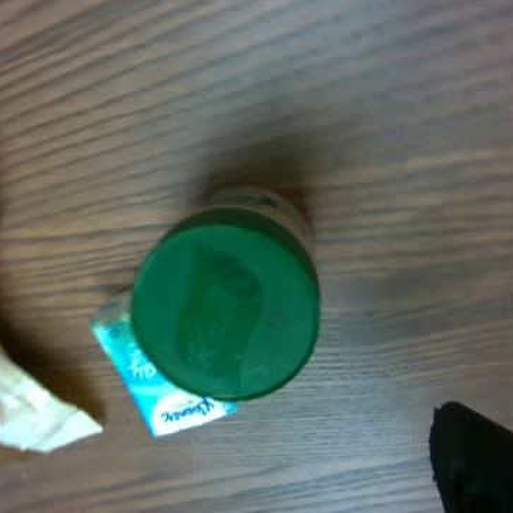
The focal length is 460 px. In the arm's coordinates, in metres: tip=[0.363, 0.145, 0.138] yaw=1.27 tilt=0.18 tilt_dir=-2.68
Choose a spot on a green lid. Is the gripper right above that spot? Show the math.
Green lid: at (227, 292)
Going straight down, the gripper lands at: (245, 305)
Gap right in the picture ≈ -0.007 m
Gap up in the picture ≈ 0.004 m
Picture right, in the arm's axes = (cos(yaw), sin(yaw)) = (cos(1.27), sin(1.27)) = (0.296, 0.955)
Picture up, in the arm's axes = (-sin(yaw), cos(yaw)) = (-0.955, 0.296)
Move = gap right × picture right + gap up × picture up = -0.007 × (0.296, 0.955) + 0.004 × (-0.955, 0.296) = (-0.006, -0.006) m
New position = tip + move = (0.363, 0.145) + (-0.006, -0.006) = (0.357, 0.139) m
Distance to move = √((-0.006)² + (-0.006)²) = 0.008 m
Lined up (within 0.02 m)? 0.008 < 0.02, so yes
